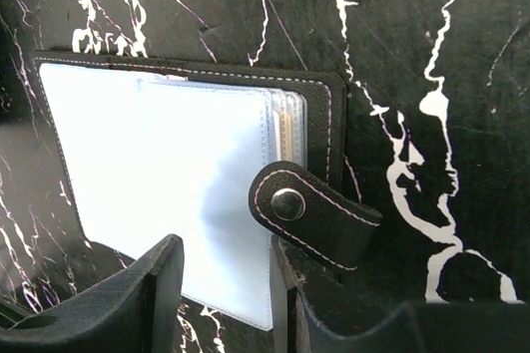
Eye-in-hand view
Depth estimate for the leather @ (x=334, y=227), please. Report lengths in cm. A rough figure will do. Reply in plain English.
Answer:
13 centimetres or so.
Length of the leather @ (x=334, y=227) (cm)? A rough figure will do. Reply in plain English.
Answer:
Looks like 4 centimetres.
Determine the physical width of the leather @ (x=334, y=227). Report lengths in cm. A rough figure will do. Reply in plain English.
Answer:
Something like 2 centimetres.
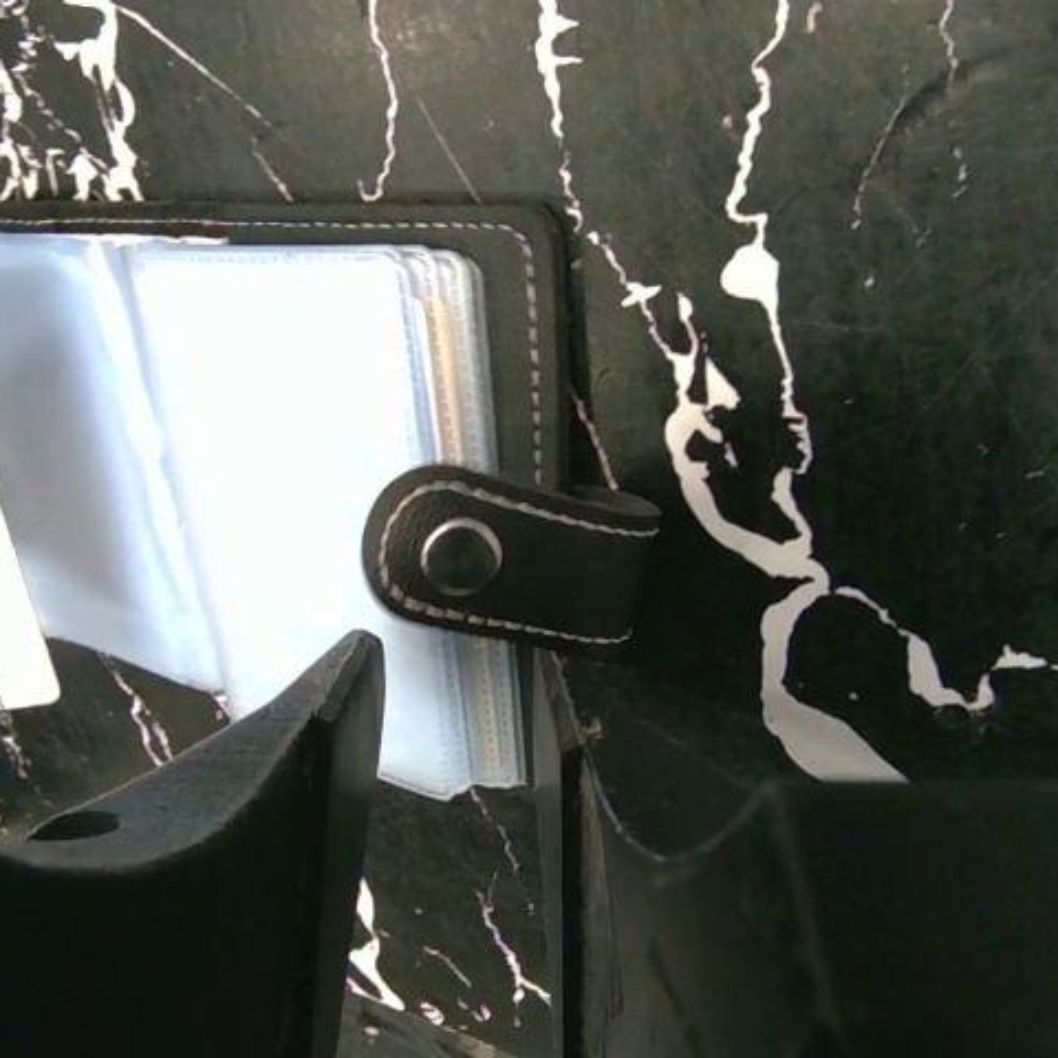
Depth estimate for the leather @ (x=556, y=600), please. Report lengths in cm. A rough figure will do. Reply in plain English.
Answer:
14 centimetres or so.
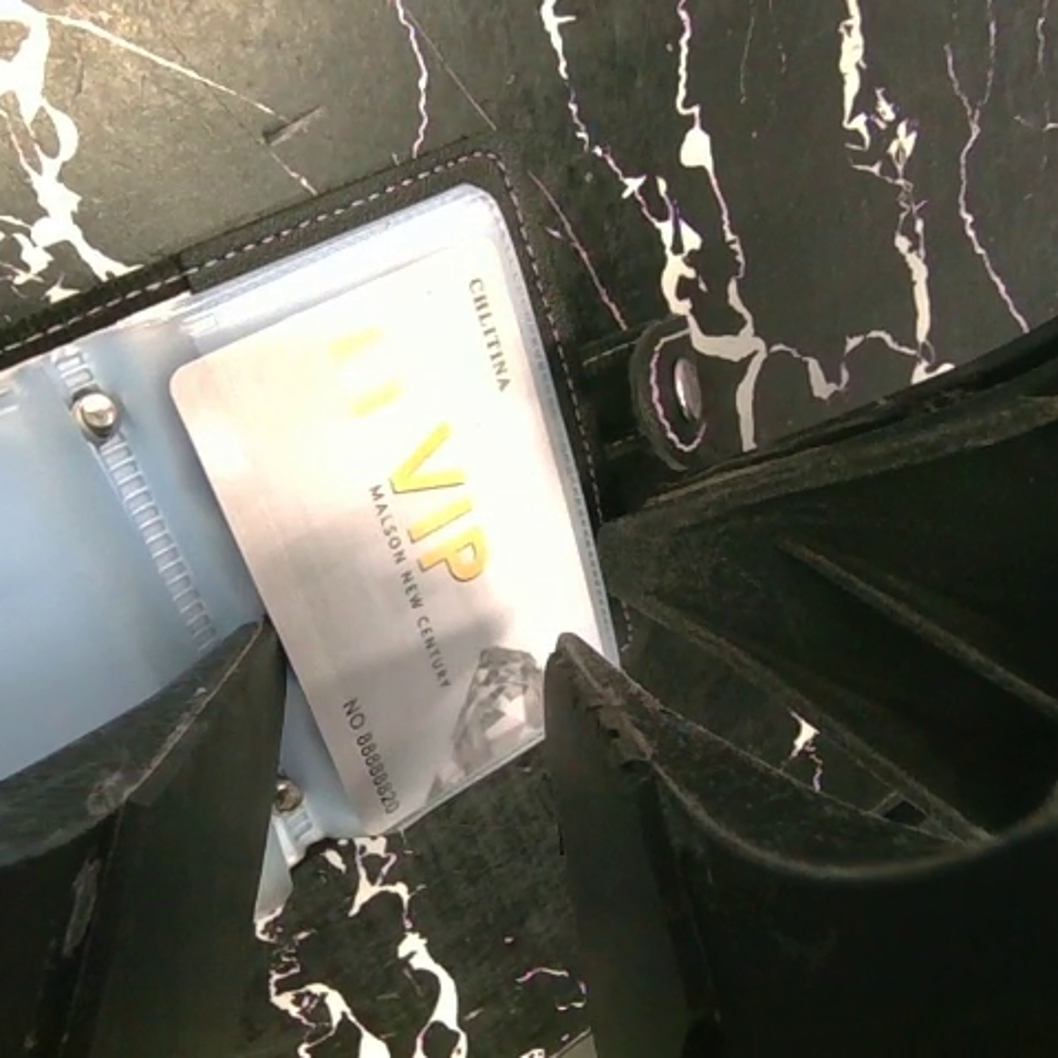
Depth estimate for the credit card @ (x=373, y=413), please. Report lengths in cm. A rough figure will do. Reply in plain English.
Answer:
14 centimetres or so.
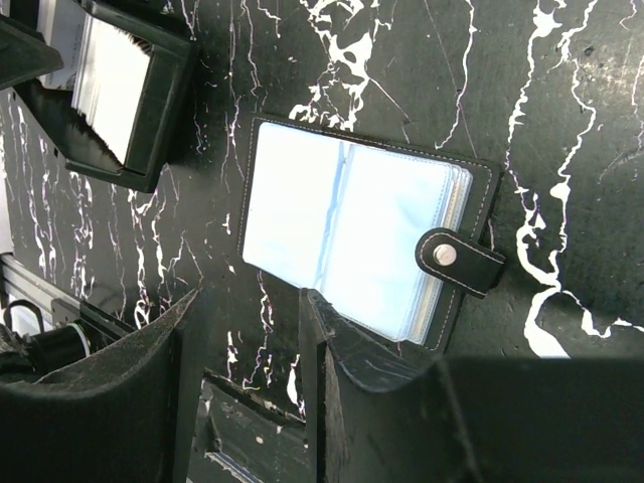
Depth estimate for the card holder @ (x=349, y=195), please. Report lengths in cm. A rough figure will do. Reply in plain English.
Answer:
24 centimetres or so.
